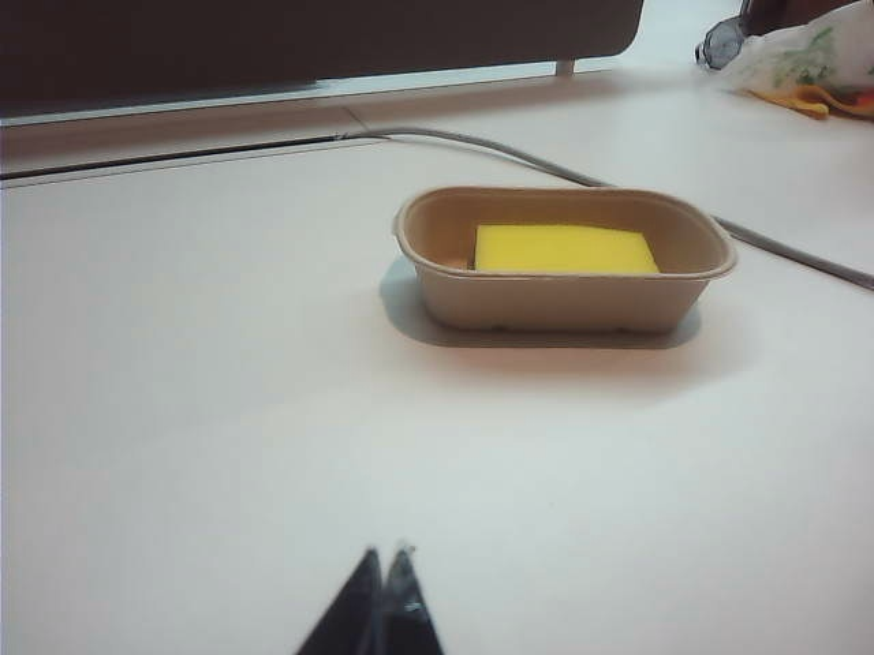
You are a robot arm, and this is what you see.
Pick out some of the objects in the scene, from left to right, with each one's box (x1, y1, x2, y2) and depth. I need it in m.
1. black monitor: [0, 0, 643, 117]; 0.548 m
2. beige cardboard tray: [395, 187, 736, 332]; 0.385 m
3. yellow sponge: [474, 225, 658, 273]; 0.363 m
4. clear plastic bag: [718, 0, 874, 117]; 0.692 m

